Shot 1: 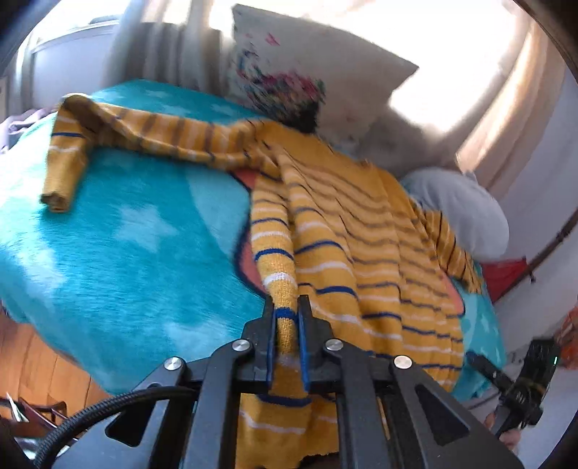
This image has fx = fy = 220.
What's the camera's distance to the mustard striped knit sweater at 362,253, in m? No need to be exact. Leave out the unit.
0.24
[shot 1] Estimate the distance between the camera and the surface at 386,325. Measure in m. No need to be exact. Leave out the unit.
0.18
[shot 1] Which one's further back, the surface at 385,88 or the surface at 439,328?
surface at 385,88
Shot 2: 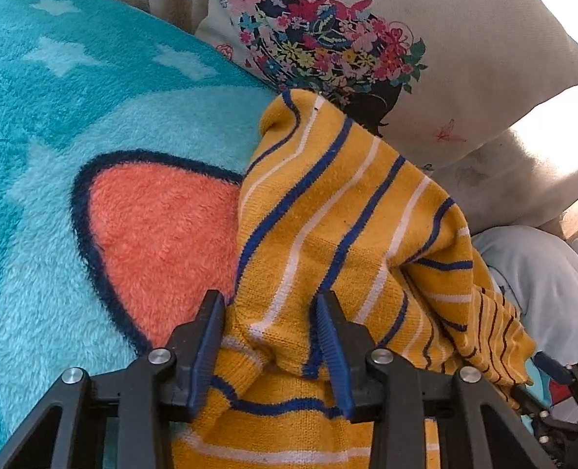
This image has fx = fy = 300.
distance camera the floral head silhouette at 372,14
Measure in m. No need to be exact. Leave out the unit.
0.18
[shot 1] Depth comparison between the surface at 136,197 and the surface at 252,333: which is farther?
surface at 136,197
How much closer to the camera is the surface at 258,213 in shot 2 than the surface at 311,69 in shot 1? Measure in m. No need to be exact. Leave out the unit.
0.19
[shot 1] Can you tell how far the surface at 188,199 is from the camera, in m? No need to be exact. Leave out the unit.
0.20
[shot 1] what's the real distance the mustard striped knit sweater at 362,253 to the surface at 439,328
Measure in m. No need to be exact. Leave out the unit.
0.15
